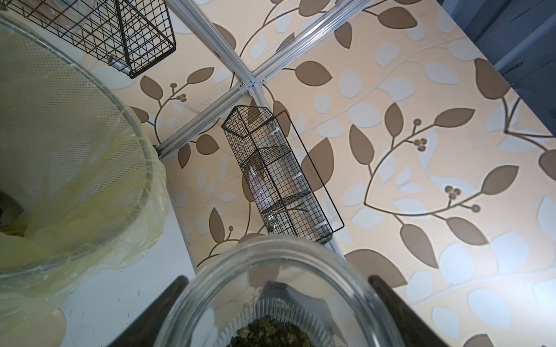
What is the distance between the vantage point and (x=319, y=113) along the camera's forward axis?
592mm

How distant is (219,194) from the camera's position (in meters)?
0.691

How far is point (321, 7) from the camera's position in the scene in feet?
1.808

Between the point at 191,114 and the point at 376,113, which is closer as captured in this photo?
the point at 376,113

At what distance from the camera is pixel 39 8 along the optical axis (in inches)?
8.23

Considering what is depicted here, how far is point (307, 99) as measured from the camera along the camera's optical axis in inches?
23.91

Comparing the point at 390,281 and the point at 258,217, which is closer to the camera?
the point at 390,281

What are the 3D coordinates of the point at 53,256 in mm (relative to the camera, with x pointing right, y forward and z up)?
(-182, 166, -63)

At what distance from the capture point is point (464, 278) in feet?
1.487

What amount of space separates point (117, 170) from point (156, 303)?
0.295 meters

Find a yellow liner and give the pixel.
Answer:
[82, 211]

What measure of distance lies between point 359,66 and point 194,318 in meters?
0.647

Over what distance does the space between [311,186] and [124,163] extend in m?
0.430

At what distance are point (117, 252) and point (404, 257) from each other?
0.565 metres

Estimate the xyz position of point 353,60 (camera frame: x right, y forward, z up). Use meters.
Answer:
(0.216, 0.574, 0.301)

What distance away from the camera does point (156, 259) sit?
539 mm

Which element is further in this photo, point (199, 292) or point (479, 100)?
point (479, 100)

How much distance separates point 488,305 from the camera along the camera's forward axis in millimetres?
436
